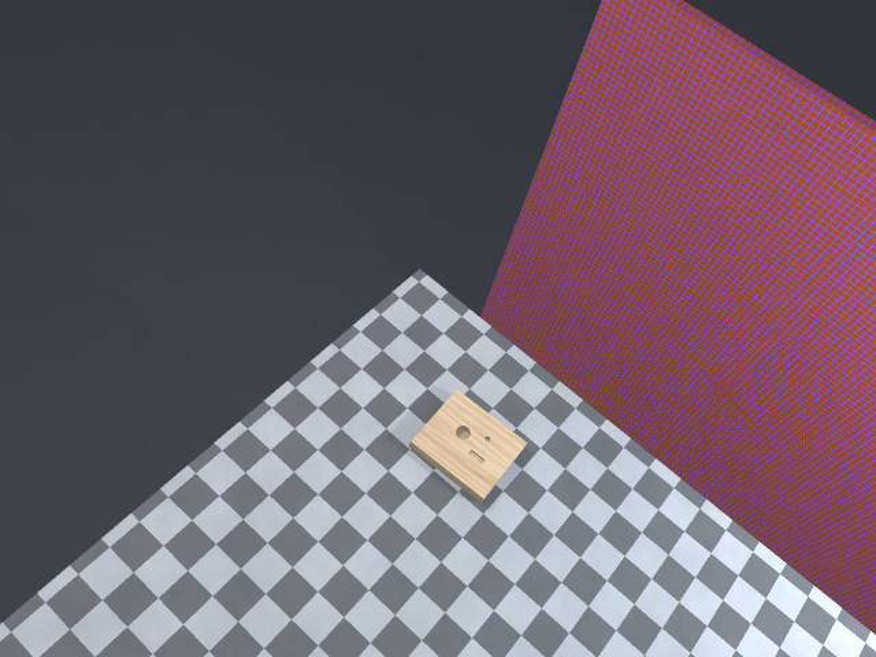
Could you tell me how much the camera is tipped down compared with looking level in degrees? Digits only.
57

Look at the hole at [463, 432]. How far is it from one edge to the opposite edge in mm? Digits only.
20

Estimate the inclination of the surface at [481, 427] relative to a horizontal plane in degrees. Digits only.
0

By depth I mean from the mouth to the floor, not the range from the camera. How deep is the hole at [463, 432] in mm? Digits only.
11

